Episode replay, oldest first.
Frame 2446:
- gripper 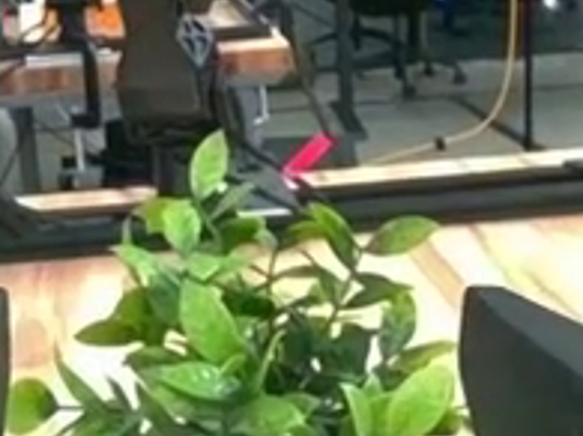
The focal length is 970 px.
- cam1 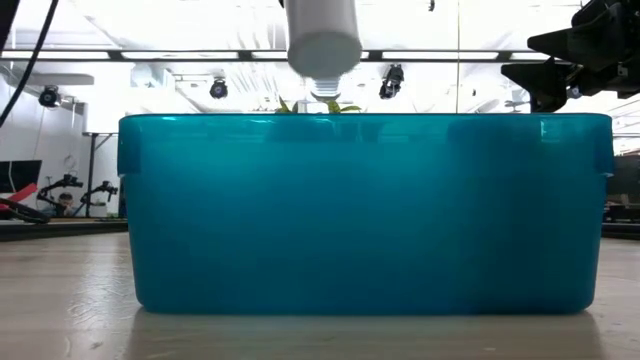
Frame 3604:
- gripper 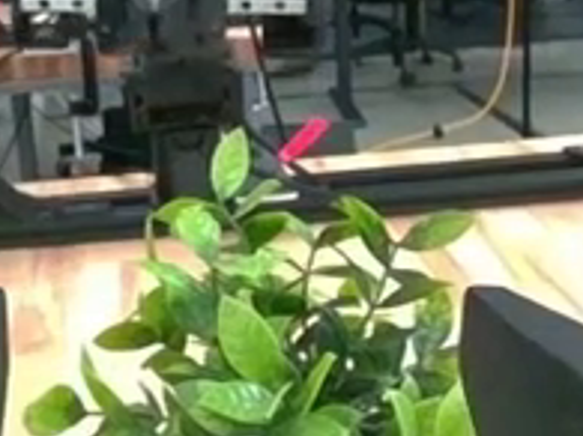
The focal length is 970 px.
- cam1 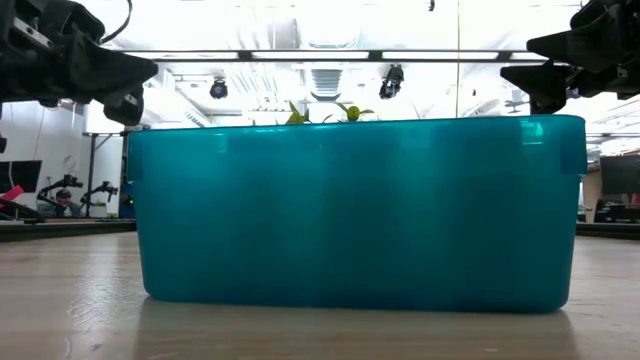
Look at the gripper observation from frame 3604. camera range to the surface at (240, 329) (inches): 11.4
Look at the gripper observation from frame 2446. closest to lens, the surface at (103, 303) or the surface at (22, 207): surface at (103, 303)
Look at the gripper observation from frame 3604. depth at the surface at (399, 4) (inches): 173.5
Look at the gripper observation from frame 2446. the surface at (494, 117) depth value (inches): 163.5
